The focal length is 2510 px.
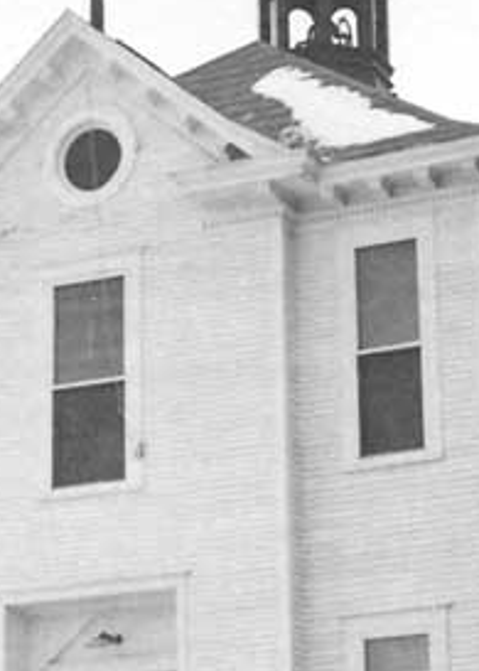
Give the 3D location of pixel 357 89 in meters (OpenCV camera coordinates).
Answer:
(1.18, -2.46, 25.39)

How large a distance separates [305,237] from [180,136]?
165 centimetres

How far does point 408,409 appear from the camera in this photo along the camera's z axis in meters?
22.8

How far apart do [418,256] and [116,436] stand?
10.9 feet

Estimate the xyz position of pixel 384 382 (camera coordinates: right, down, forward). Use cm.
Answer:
(133, 43, 2294)

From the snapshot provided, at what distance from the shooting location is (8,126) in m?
24.9

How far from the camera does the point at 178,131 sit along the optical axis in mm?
24209

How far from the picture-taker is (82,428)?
23867 mm

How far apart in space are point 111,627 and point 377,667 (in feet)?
9.34

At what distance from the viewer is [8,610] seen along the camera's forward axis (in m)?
23.6

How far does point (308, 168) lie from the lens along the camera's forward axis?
23.0 meters

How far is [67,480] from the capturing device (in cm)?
2380

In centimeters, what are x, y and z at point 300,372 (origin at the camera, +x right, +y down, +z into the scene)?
(57, 34, 2321)

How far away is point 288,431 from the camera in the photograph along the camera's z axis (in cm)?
2291

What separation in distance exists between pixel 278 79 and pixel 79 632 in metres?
6.41

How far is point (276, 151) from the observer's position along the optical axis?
23.1 m

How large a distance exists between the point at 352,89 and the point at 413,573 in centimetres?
560

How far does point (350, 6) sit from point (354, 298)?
8628mm
